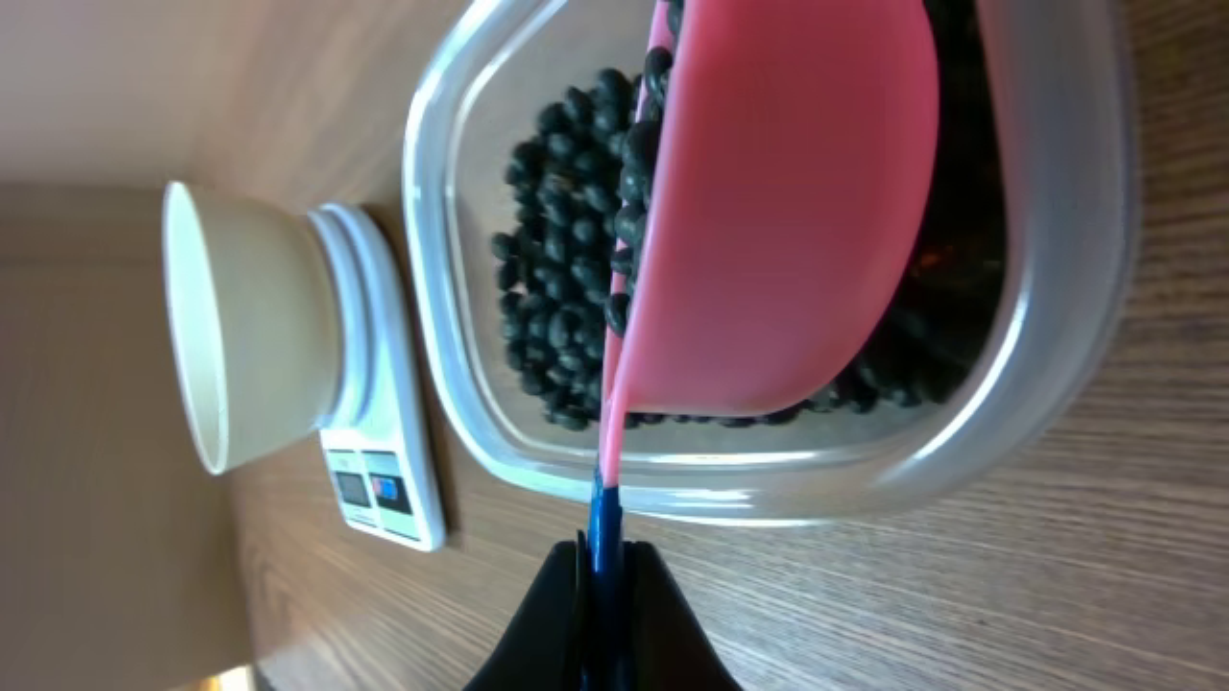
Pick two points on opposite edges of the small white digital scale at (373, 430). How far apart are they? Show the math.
Actual size ≈ 21.3 cm
Opposite edges: (334, 203), (392, 540)
Size in pixels = √((392 − 334)² + (540 − 203)²) = 342 px
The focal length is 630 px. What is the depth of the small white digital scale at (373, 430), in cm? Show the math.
Distance from the camera = focal length × actual size ÷ size in pixels = 630 × 21.3 ÷ 342 = 39.2 cm
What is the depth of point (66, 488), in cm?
88.8
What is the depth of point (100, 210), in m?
0.945
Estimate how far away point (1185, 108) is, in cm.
11.1
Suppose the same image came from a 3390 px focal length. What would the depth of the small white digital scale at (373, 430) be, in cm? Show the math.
Distance from the camera = focal length × actual size ÷ size in pixels = 3390 × 21.3 ÷ 342 = 211.1 cm
